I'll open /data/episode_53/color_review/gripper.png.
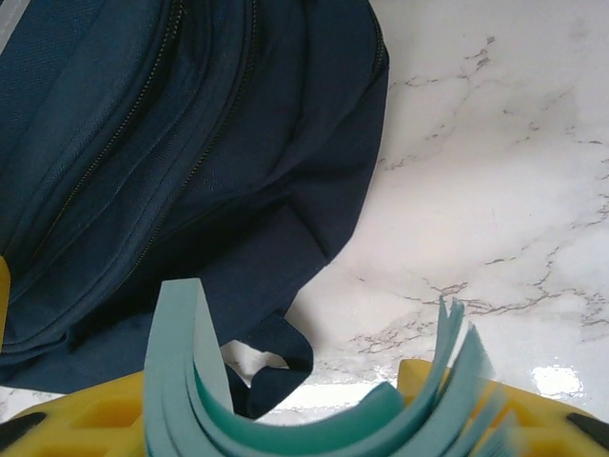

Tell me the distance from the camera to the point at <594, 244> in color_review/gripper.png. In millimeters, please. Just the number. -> 177
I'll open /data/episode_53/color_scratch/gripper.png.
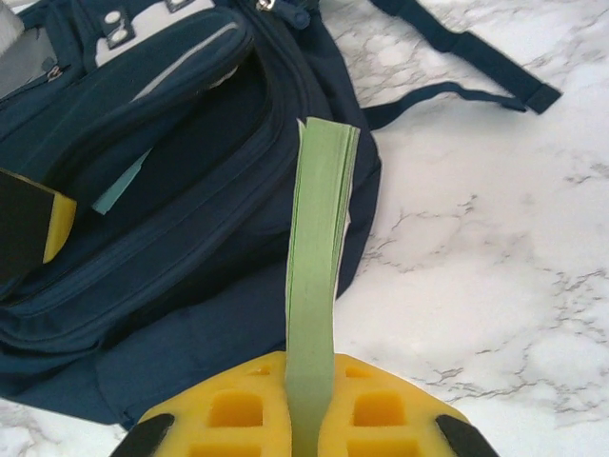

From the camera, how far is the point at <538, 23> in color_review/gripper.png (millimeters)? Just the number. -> 174
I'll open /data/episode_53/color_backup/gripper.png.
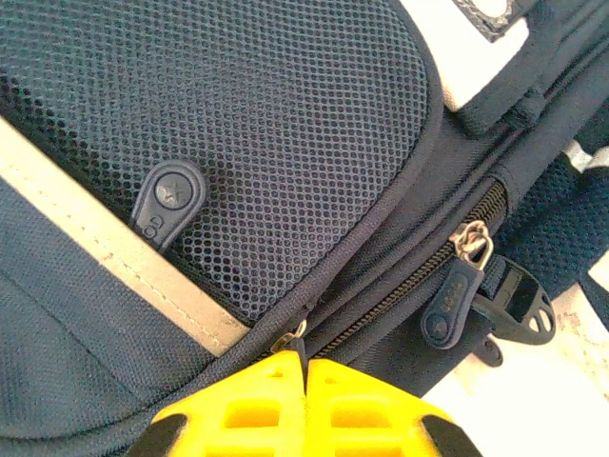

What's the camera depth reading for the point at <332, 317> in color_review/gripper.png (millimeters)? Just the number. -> 222
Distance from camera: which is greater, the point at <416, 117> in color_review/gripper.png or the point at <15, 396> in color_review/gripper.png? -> point at <15, 396> in color_review/gripper.png
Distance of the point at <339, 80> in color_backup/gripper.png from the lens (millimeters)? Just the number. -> 104
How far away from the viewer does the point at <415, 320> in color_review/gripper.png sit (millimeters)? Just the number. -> 207
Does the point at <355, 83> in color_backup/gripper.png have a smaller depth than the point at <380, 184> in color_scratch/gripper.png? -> yes
